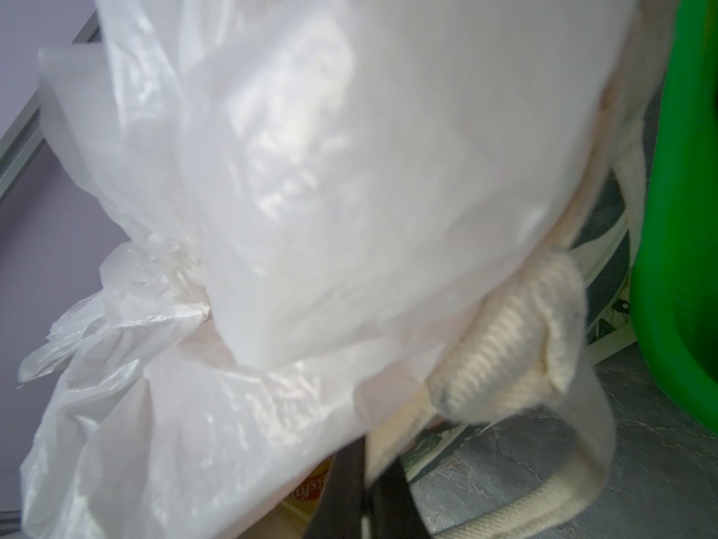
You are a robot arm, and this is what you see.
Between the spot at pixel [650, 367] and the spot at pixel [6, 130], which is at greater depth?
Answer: The spot at pixel [6, 130]
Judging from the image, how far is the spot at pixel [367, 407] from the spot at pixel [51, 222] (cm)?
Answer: Around 57.9 cm
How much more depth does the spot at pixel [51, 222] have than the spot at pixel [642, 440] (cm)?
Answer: Around 23.2 cm
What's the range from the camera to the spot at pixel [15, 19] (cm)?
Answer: Around 37.2 cm
